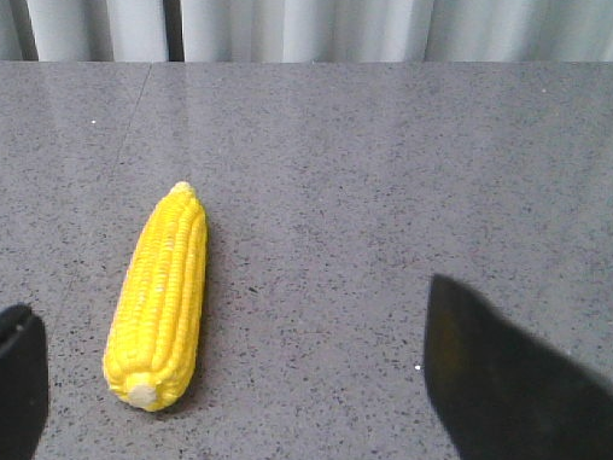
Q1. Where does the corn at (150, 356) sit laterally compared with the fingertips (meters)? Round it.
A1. left 0.04

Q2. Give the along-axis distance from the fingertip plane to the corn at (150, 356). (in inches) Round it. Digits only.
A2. 6

